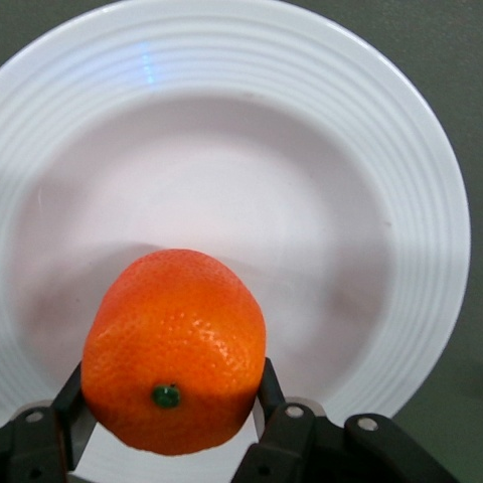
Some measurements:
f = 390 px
What is the distance between the camera and the plate near (x=239, y=131)?
Answer: 15.6 cm
How much is the width of the orange near (x=174, y=354)?
Answer: 5.7 cm
Find the distance between the orange near (x=174, y=354) and the camera.
Answer: 11.2 cm
Compute the norm of the vector from the orange near (x=174, y=354) to the plate near (x=239, y=131).
Answer: 9.2 cm
